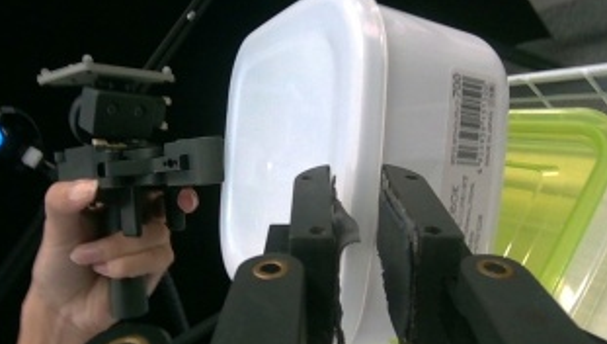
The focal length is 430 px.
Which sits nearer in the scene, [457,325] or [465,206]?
[457,325]

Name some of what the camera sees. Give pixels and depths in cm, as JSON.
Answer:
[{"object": "white container", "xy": [317, 90], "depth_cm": 13.4}, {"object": "green lid", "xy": [551, 186], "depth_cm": 20.2}]

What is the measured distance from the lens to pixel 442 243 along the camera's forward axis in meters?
0.073

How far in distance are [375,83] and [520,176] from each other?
15.0cm

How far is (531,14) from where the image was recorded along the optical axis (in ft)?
4.289

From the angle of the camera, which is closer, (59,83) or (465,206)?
(465,206)

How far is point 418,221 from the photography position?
3.05 inches

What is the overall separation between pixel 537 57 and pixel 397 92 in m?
1.595

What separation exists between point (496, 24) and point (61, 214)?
5.012 ft

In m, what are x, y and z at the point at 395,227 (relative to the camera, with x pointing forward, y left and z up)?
(0.087, -0.019, -0.011)

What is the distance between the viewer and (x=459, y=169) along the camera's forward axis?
145 millimetres

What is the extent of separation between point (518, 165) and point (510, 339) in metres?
0.195

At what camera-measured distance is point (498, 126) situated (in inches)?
6.14

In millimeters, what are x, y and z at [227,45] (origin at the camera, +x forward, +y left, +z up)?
(1166, 205, 342)

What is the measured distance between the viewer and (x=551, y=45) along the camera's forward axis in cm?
145.8

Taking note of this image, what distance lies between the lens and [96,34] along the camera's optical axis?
3.413ft

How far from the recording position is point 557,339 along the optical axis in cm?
5.1

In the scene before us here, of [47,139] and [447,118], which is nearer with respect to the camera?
[447,118]
